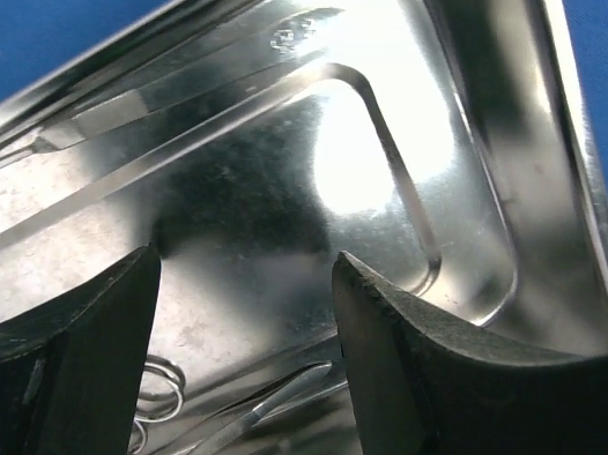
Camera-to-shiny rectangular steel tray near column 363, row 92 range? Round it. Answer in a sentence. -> From where the picture was taken, the shiny rectangular steel tray near column 363, row 92 is about 0.14 m away.
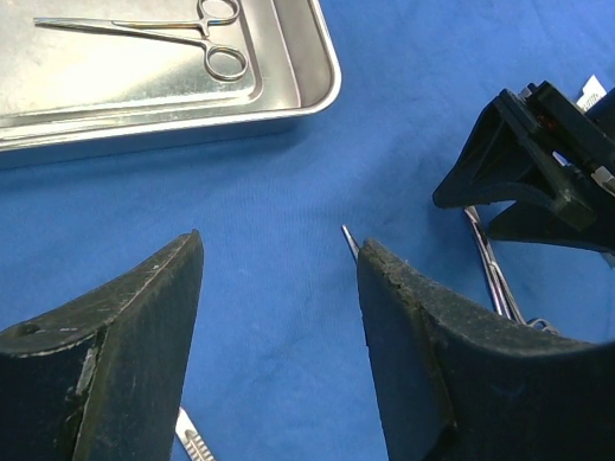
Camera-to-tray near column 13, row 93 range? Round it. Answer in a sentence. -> From where the picture was taken, the tray near column 13, row 93 is about 0.26 m away.
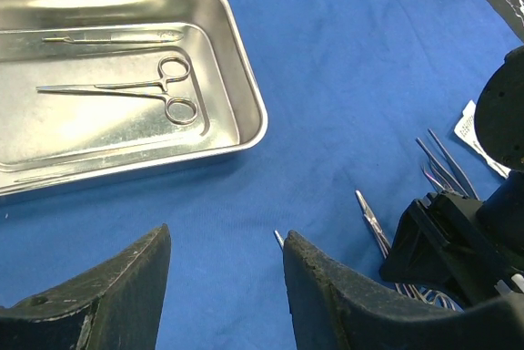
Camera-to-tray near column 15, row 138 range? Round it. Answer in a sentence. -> From where the picture was taken, the tray near column 15, row 138 is about 0.27 m away.
